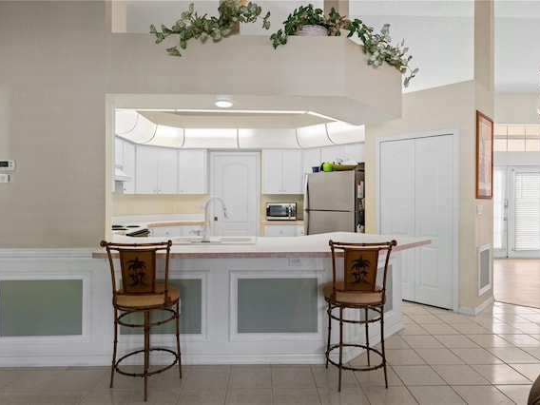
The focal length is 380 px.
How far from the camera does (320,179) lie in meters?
5.37

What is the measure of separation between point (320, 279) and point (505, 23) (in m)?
4.07

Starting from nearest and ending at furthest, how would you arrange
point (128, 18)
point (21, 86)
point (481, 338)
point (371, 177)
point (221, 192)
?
point (21, 86) → point (481, 338) → point (128, 18) → point (371, 177) → point (221, 192)

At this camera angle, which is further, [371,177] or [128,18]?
[371,177]

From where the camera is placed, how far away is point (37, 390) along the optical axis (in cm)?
252

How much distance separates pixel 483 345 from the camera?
3.32 meters

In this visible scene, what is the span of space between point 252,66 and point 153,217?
13.0 feet

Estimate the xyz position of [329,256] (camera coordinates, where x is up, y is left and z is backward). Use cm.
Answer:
(-38, -43, -271)

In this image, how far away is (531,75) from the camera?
6.49m

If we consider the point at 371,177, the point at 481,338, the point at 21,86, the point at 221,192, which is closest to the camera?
the point at 21,86

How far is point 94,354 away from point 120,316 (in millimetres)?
534

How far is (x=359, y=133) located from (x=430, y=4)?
181 cm

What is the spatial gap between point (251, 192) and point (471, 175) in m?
3.42

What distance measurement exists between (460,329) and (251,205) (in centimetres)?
369

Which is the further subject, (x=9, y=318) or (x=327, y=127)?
(x=327, y=127)

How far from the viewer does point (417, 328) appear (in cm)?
374

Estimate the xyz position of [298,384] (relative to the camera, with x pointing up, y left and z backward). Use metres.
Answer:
(-1.25, -0.20, -2.61)

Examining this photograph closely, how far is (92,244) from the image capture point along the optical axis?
9.47 ft

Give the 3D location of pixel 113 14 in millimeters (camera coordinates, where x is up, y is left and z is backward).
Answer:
(1469, 1224, -2968)

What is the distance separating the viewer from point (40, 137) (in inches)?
112

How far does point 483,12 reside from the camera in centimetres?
426

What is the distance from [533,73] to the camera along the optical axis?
21.0 feet

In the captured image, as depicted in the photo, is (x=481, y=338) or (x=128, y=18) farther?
(x=128, y=18)
